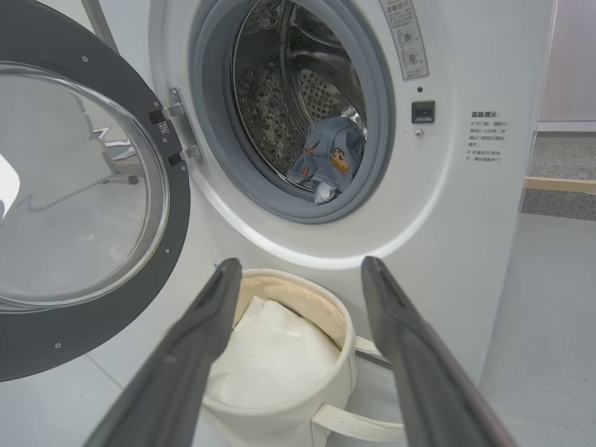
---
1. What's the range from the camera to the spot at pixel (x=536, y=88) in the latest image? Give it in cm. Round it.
about 25 centimeters
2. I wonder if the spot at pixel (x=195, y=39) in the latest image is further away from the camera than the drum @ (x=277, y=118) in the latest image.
no
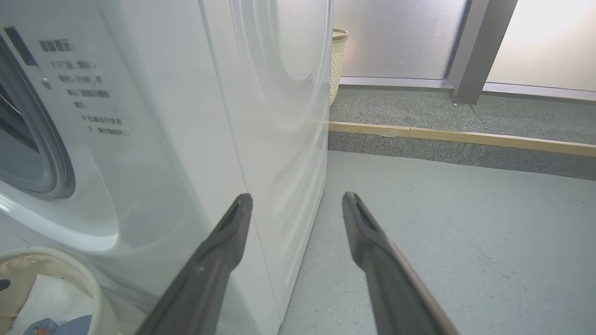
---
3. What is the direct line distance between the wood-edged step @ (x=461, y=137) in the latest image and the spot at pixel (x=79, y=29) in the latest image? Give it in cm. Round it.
about 91 centimeters
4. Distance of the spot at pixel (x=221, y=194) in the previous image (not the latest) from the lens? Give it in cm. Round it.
about 62 centimeters
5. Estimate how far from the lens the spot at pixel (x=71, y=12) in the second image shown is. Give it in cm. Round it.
about 9 centimeters
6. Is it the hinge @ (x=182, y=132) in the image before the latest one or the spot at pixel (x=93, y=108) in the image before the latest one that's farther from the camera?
the hinge @ (x=182, y=132) in the image before the latest one
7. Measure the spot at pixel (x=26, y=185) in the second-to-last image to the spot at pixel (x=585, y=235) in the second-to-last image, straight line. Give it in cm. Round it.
about 121 centimeters
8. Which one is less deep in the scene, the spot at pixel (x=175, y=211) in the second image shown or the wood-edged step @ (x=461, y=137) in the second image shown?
the spot at pixel (x=175, y=211) in the second image shown
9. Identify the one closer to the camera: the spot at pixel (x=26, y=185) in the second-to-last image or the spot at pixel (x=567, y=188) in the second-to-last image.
the spot at pixel (x=26, y=185) in the second-to-last image
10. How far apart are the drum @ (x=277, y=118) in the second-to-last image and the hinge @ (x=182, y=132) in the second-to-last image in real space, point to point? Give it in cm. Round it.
about 28 centimeters
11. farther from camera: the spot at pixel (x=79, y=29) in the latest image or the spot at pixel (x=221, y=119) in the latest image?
the spot at pixel (x=221, y=119) in the latest image
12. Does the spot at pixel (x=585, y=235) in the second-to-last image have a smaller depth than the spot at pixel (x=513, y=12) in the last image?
no
